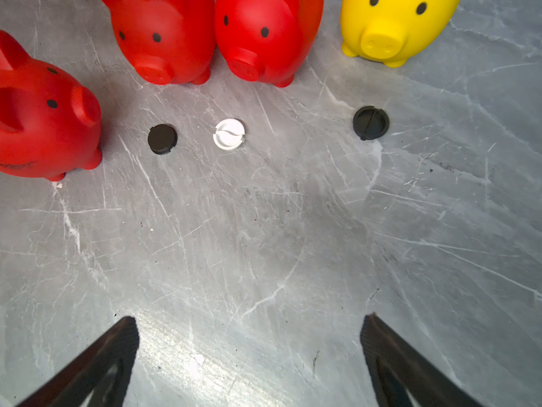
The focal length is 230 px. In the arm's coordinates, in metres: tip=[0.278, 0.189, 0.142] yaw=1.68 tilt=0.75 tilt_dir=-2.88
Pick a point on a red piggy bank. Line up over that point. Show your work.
Red piggy bank: pixel (24, 116)
Spot straight below the gripper: (269, 294)
Offset right in the image ≈ -0.201 m
Offset up in the image ≈ 0.137 m
Image right, in the arm's axes = (cos(yaw), sin(yaw)) = (cos(1.68), sin(1.68)) = (-0.109, 0.994)
Image up, in the arm's axes = (-sin(yaw), cos(yaw)) = (-0.994, -0.109)
Move = offset right · image right + offset up · image up = -0.201 · (-0.109, 0.994) + 0.137 · (-0.994, -0.109) = (-0.114, -0.215) m
New position = tip + move = (0.278, 0.189) + (-0.114, -0.215) = (0.164, -0.026) m
Length of the move = √((-0.114)² + (-0.215)²) = 0.243 m
Lined up before the move (within 0.02 m)? 0.243 ≥ 0.02, so no
